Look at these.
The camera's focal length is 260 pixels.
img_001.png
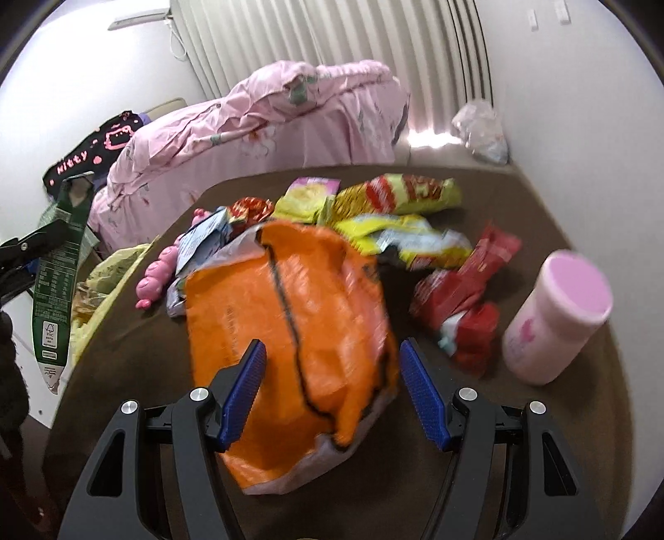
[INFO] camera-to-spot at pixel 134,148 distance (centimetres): 57.6
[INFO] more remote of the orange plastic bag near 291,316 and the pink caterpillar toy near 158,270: pink caterpillar toy
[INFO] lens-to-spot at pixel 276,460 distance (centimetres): 9.6
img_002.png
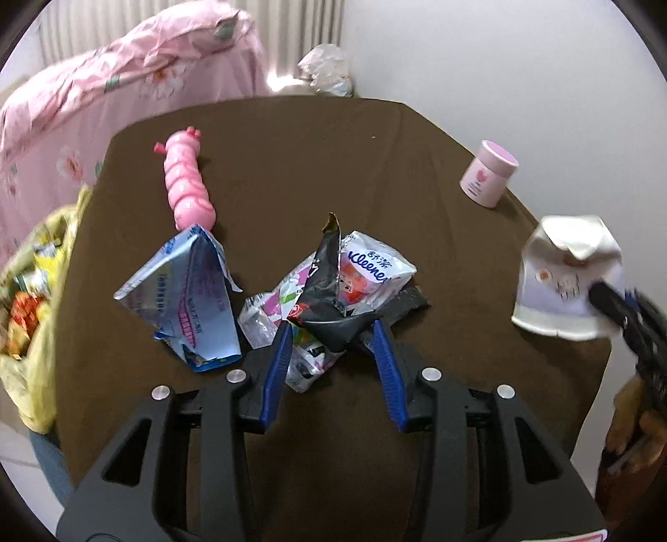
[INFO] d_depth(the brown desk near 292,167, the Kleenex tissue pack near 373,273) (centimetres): 8.4
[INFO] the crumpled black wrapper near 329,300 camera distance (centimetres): 12.0
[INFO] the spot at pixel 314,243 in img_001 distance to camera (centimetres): 14.1
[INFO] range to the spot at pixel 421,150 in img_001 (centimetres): 164.4
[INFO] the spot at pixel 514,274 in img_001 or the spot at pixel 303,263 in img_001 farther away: spot at pixel 514,274 in img_001
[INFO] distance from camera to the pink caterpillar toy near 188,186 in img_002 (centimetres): 15.9
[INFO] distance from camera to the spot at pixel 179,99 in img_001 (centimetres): 176.1
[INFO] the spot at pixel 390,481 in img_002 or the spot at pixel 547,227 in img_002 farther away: spot at pixel 547,227 in img_002
